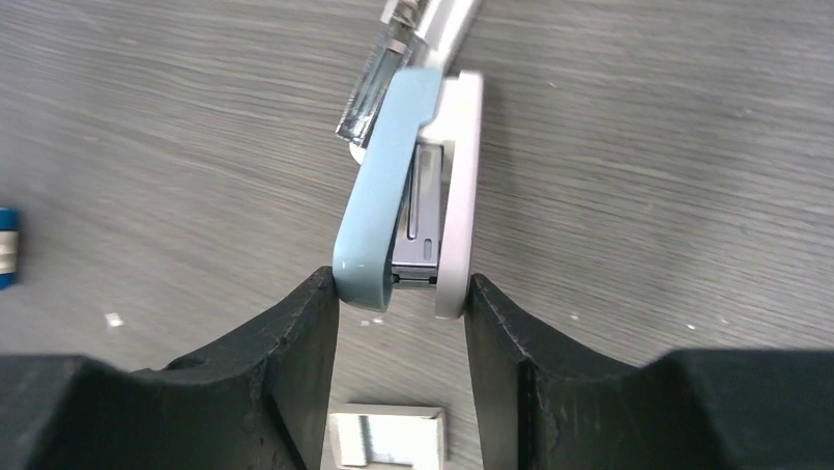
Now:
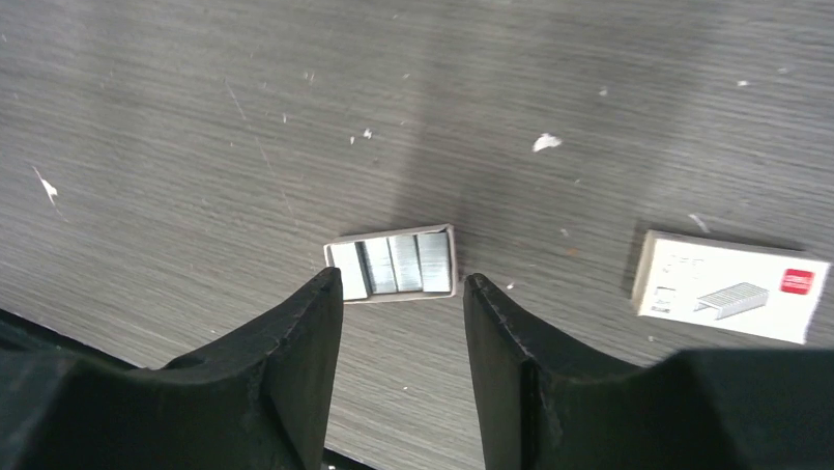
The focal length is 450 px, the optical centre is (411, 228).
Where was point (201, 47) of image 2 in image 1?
[252, 231]
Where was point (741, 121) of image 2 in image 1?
hidden
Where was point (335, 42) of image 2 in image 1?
hidden
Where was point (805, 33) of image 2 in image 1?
[743, 294]
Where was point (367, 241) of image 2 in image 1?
[370, 416]
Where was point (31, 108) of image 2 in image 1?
[112, 255]
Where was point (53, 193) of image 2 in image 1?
[114, 325]
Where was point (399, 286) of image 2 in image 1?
[394, 460]
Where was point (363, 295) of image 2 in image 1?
[361, 464]
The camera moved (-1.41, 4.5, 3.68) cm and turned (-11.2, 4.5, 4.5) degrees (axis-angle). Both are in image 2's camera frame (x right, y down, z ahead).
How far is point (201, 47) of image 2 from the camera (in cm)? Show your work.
Same point in image 1: (252, 231)
Lens distortion: small
Without the rotation = (252, 231) rotated by (11.2, -4.5, -4.5) degrees = (205, 155)
Parallax in y = 155 - 47 = 108 px
Pixels from centre = 155 - 228 = -73 px
Depth = (focal length * move down - pixels from centre * move ahead) / parallax = (450 * 4.5 - (-73) * 3.68) / 108 = (2025 - (-268.64)) / 108 = 2293.64 / 108 = 21.2 cm
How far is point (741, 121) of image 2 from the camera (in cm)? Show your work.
Same point in image 1: hidden, so can't triangulate
Depth: about 15.7 cm
